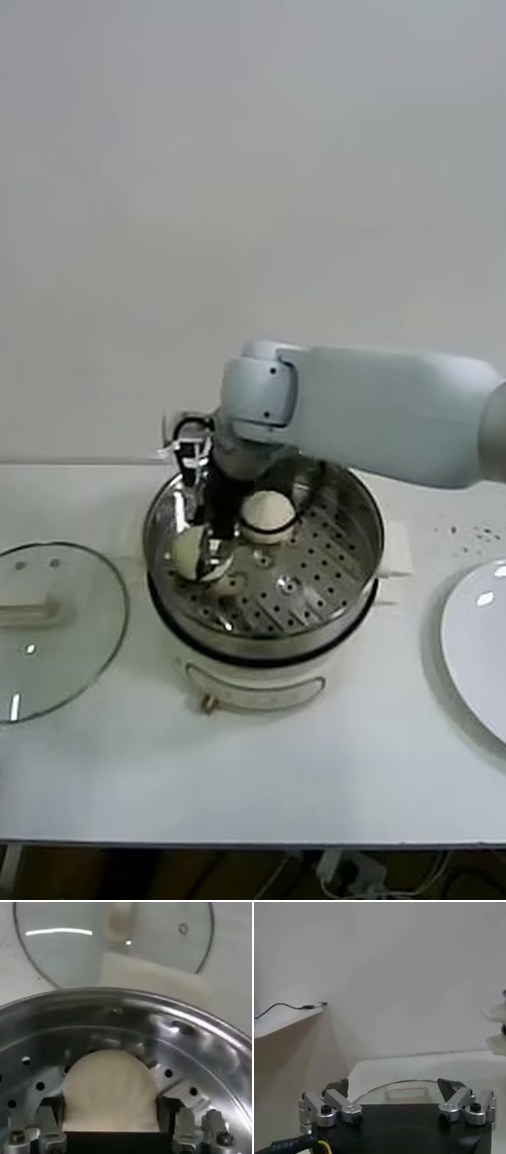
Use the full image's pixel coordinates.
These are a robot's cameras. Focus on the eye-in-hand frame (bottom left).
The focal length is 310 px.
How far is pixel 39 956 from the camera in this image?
0.404m

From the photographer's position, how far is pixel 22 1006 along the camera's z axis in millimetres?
238

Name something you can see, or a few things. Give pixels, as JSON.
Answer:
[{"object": "baozi", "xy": [109, 1088]}]

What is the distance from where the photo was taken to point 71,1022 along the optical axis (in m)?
0.252

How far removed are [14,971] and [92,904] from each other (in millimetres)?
143

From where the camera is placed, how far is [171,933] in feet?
1.463

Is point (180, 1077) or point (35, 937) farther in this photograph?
point (35, 937)

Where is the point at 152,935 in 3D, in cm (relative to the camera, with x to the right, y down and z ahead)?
(3.5, -12.8, 43.9)

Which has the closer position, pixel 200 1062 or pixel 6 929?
pixel 200 1062

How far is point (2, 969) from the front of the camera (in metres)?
0.393

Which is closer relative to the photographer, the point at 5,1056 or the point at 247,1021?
the point at 5,1056

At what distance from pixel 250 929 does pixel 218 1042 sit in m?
0.291

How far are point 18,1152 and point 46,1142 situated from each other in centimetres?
1.3

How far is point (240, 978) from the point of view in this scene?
454 mm

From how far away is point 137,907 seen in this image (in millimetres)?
444

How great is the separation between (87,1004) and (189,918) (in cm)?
27.6

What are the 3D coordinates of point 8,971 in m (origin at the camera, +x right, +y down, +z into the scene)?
(-0.152, -0.073, 0.393)

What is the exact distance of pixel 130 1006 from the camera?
0.830ft
